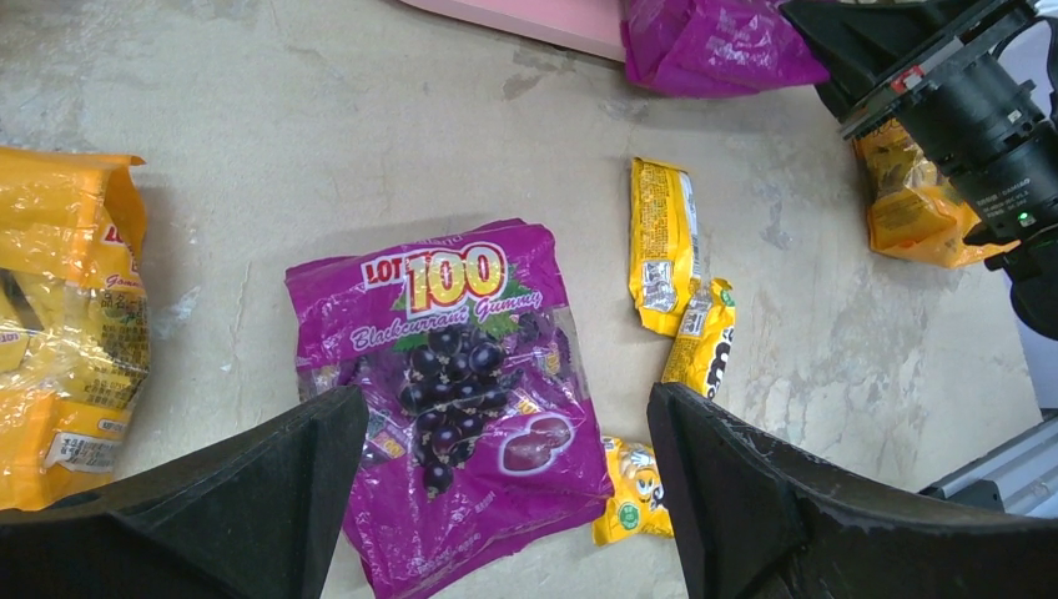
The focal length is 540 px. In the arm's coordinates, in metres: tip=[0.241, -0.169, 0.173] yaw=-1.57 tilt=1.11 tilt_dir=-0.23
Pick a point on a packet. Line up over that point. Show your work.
Packet: at (663, 265)
Where the gripper would land: (417, 407)
Error right in the picture ~ 0.171 m
Error up in the picture ~ 0.100 m
Picture right, in the arm's axes = (cos(yaw), sin(yaw)) = (cos(-1.57), sin(-1.57)) = (0.001, -1.000)
Picture up, in the arm's axes = (-sin(yaw), cos(yaw)) = (1.000, 0.001)
Move = error right * picture right + error up * picture up = 0.171 * (0.001, -1.000) + 0.100 * (1.000, 0.001) = (0.100, -0.171) m
New position = tip + move = (0.241, -0.169) + (0.100, -0.171) = (0.341, -0.340) m
Distance to move = sqrt(0.100**2 + (-0.171)**2) = 0.198 m
Lined up before the move (within 0.02 m)? 0.198 >= 0.02, so no
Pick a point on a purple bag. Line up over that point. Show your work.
Purple bag: at (714, 49)
Where the gripper would land: (417, 407)
Error right in the picture ~ 0.155 m
Error up in the picture ~ 0.210 m
Picture right, in the arm's axes = (cos(yaw), sin(yaw)) = (cos(-1.57), sin(-1.57)) = (0.001, -1.000)
Picture up, in the arm's axes = (-sin(yaw), cos(yaw)) = (1.000, 0.001)
Move = error right * picture right + error up * picture up = 0.155 * (0.001, -1.000) + 0.210 * (1.000, 0.001) = (0.210, -0.155) m
New position = tip + move = (0.241, -0.169) + (0.210, -0.155) = (0.451, -0.324) m
Distance to move = sqrt(0.210**2 + (-0.155)**2) = 0.261 m
Lined up before the move (within 0.02 m)? 0.261 >= 0.02, so no
